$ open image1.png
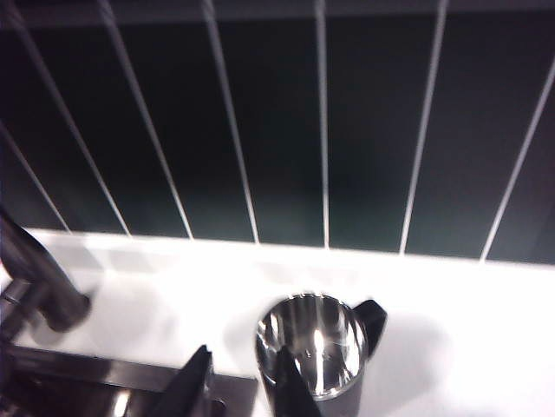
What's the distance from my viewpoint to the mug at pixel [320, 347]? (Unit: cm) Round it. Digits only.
32
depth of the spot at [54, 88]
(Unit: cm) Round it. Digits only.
33
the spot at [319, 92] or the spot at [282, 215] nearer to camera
spot at [319, 92]
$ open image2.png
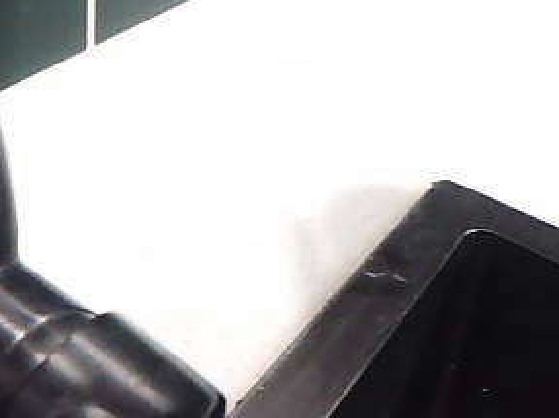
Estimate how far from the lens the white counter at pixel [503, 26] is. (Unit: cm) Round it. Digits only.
55
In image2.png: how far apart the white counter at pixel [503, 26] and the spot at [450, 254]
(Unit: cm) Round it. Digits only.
25
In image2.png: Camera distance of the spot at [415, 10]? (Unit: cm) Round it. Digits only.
55
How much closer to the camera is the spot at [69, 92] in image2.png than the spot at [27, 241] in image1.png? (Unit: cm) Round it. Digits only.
5
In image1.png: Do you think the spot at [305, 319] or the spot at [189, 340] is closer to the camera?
spot at [305, 319]
